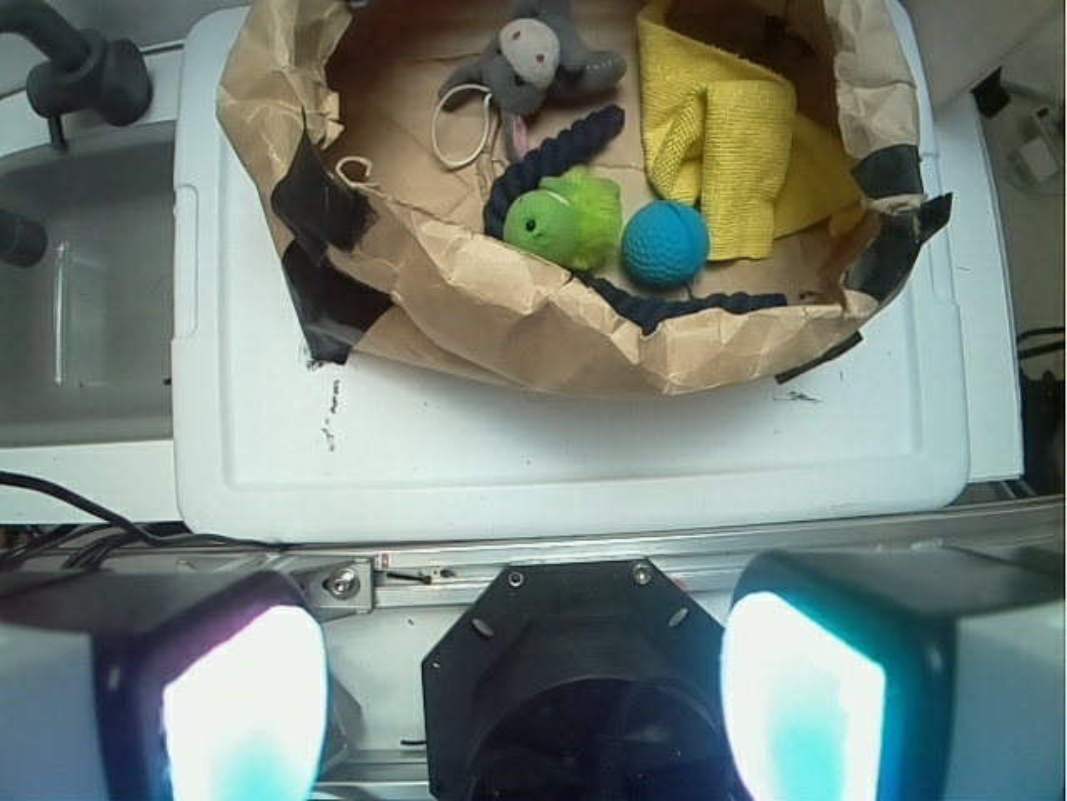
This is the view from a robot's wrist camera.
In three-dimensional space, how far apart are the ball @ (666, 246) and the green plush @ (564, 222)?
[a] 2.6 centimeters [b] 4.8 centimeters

[b] 4.8 centimeters

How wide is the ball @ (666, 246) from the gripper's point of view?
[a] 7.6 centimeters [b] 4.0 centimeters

[b] 4.0 centimeters

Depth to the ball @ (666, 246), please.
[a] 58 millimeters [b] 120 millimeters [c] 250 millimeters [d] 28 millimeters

[c] 250 millimeters

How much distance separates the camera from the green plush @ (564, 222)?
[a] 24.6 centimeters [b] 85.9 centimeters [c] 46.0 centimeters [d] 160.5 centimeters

[a] 24.6 centimeters

